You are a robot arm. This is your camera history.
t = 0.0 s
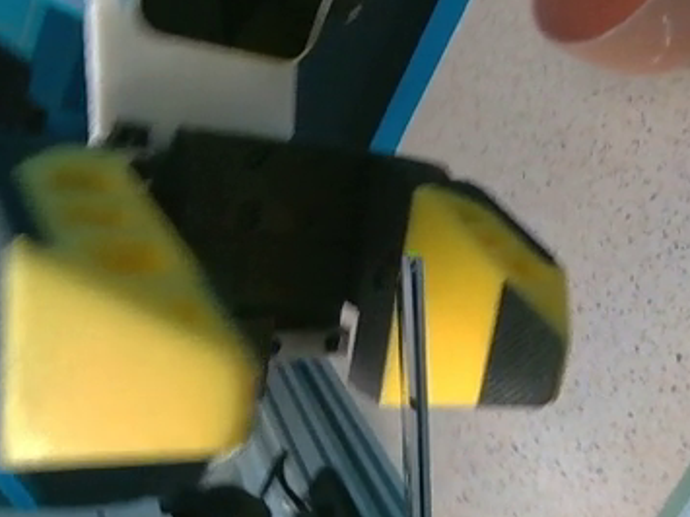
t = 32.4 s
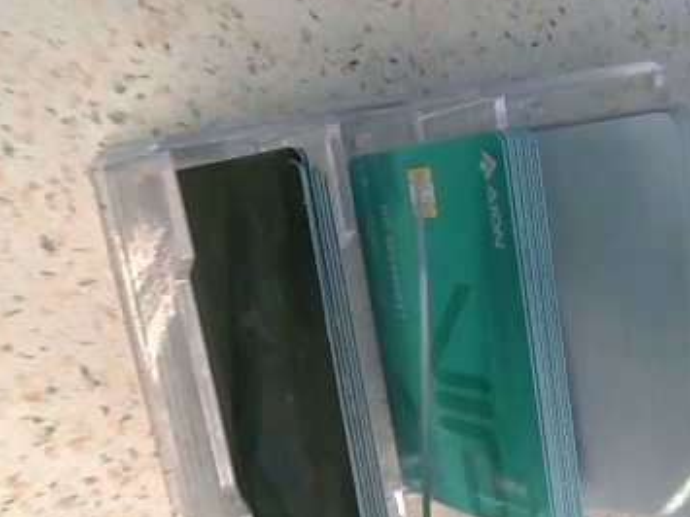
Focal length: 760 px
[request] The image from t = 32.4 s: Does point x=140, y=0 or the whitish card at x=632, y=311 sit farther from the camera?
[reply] point x=140, y=0
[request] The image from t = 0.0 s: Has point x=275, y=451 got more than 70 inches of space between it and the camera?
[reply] nope
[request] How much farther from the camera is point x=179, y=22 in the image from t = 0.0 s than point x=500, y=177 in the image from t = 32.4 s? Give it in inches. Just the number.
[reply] 1.1
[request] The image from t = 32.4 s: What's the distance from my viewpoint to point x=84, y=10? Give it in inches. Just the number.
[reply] 7.5
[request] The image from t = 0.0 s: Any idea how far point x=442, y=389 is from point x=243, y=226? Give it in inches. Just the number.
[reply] 2.5
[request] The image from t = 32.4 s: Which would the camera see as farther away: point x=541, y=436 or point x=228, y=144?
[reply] point x=228, y=144
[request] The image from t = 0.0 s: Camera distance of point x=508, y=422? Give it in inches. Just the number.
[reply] 18.2
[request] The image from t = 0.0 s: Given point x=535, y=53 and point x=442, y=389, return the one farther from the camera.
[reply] point x=535, y=53
